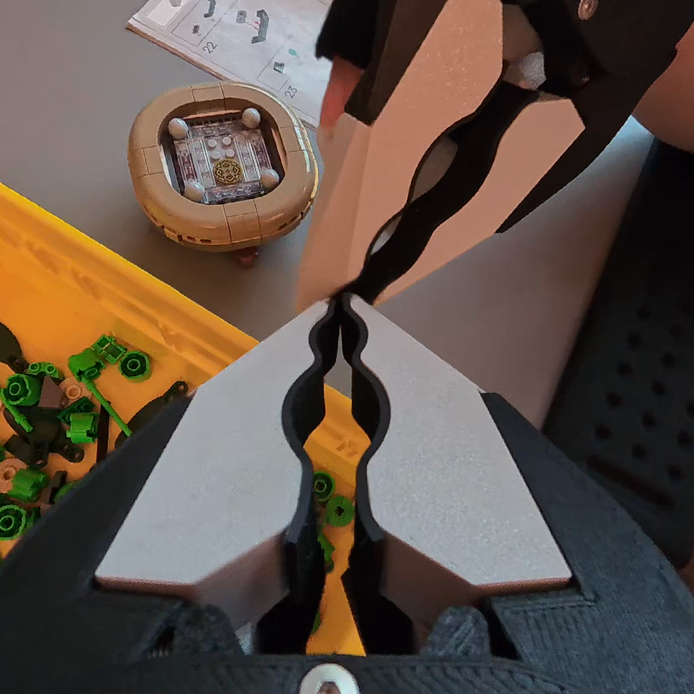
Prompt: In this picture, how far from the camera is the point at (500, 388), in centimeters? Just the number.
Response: 31.2

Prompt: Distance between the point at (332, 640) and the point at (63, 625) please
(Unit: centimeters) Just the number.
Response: 19.4

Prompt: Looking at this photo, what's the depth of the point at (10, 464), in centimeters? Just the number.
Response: 25.1

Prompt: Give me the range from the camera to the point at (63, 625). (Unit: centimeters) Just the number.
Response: 6.0

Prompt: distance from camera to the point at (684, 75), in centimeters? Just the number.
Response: 29.9

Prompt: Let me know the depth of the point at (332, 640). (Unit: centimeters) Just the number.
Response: 22.5

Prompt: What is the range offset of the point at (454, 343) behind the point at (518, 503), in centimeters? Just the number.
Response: 24.1

